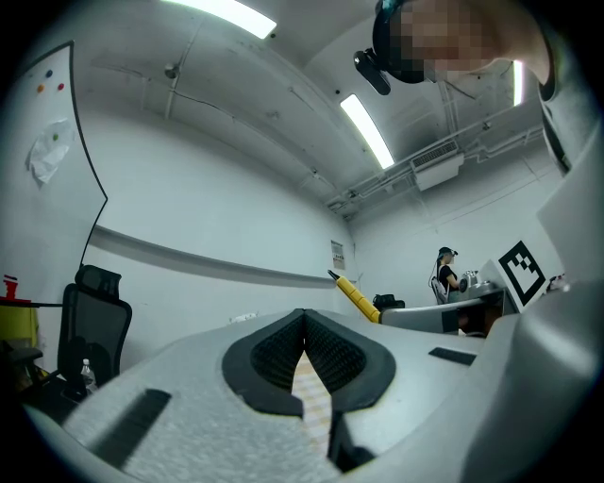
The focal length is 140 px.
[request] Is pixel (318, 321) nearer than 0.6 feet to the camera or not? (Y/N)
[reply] Y
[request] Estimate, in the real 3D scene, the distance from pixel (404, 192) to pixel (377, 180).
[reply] 2.2 feet
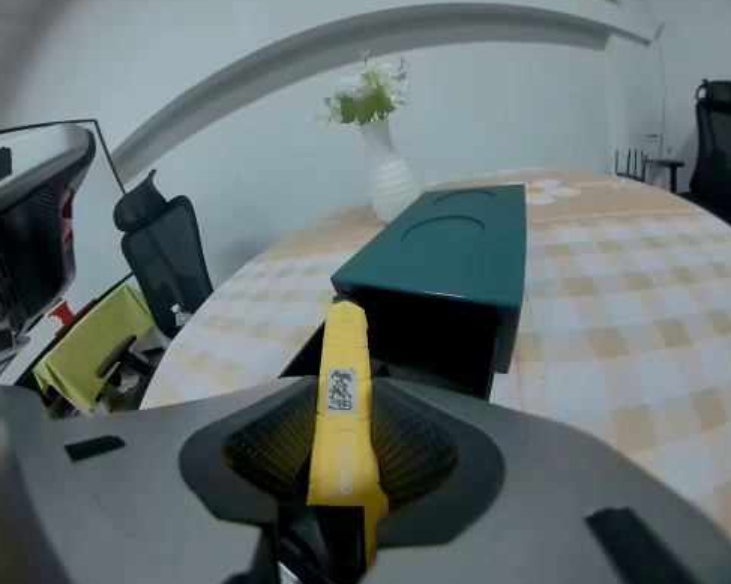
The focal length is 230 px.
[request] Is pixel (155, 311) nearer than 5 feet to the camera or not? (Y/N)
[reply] Y
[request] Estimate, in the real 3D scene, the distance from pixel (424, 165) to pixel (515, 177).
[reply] 2.2 feet
